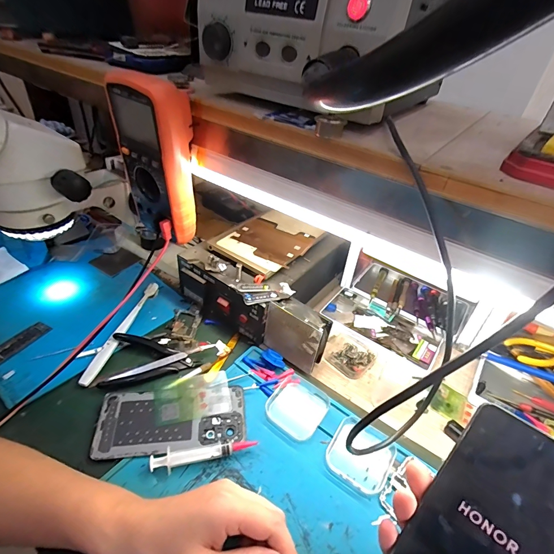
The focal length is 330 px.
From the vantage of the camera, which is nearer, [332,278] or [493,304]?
[493,304]

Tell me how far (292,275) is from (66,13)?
0.59 meters

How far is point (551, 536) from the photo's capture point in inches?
8.16

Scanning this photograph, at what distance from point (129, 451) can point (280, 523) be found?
0.588ft

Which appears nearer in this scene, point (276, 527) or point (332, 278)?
point (276, 527)

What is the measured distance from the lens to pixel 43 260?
56.2 centimetres

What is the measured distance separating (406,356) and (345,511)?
0.23m

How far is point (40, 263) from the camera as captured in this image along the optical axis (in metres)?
0.55

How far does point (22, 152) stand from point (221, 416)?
1.174 ft

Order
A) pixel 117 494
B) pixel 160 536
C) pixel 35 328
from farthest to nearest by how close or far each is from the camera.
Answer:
pixel 35 328, pixel 117 494, pixel 160 536

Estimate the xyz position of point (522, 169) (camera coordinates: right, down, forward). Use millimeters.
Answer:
(170, -75, 232)

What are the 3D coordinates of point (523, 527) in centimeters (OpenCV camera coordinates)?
(15.8, 16.0, 21.4)

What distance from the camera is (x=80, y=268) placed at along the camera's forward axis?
569mm

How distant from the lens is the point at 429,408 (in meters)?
0.42

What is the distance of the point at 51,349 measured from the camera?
0.43 metres

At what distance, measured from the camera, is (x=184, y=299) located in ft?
1.73

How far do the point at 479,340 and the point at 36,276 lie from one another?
0.70 meters

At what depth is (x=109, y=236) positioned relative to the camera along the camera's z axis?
0.64 m

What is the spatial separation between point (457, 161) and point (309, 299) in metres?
0.33

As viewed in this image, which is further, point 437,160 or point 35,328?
point 35,328

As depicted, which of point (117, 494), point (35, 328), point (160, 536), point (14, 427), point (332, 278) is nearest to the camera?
point (160, 536)

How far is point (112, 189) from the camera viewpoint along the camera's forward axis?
478 millimetres

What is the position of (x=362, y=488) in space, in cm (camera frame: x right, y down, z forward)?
(8.7, 21.4, 33.8)
